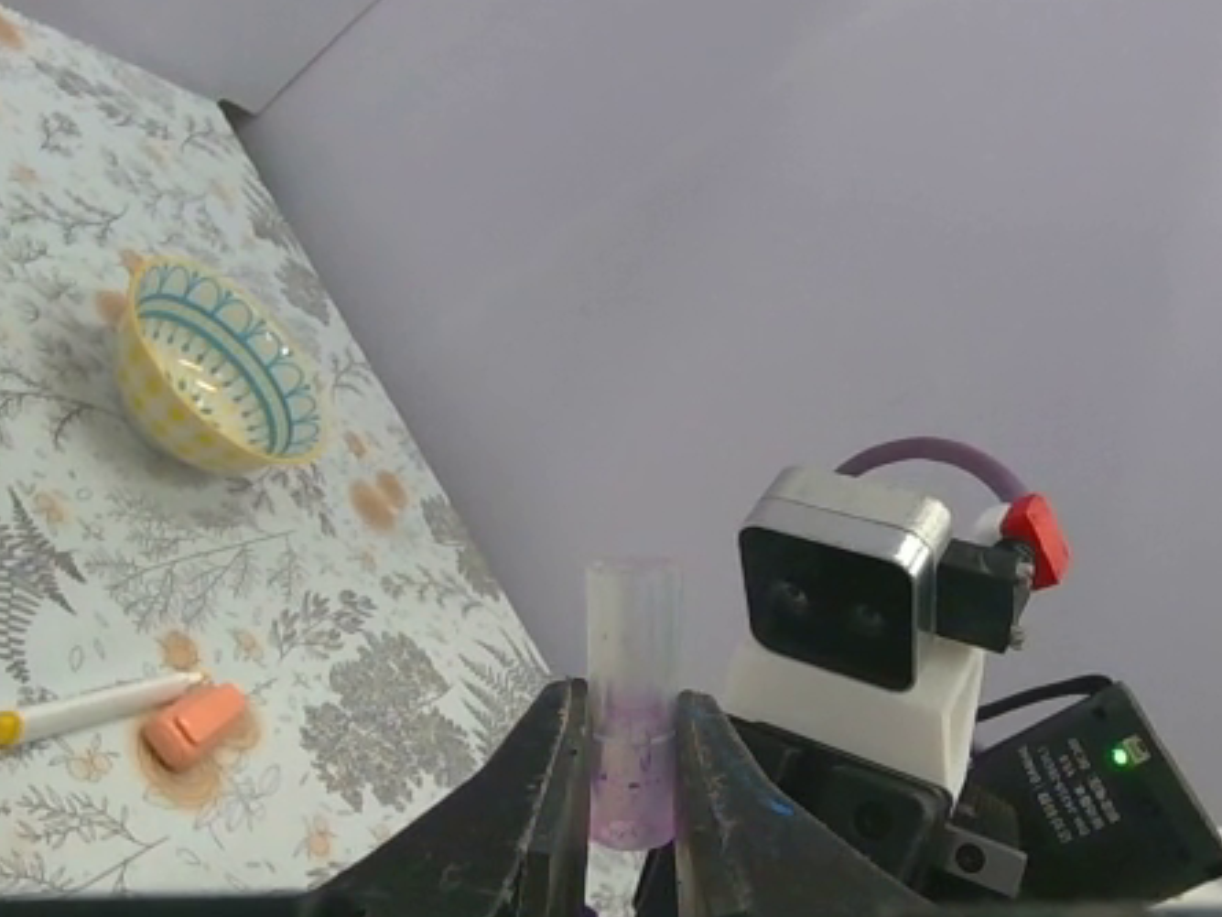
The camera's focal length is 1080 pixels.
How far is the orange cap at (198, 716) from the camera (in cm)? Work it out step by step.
Real size ≈ 4.4 cm
Opposite edges: (158, 757), (230, 685)
Apparent size = √((230 - 158)² + (757 - 685)²) = 102 px
Distance = focal length × real size / apparent size = 1080 × 4.4 / 102 = 46.6 cm
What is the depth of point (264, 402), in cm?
58.8
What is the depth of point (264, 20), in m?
0.791
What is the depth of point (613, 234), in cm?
79.9
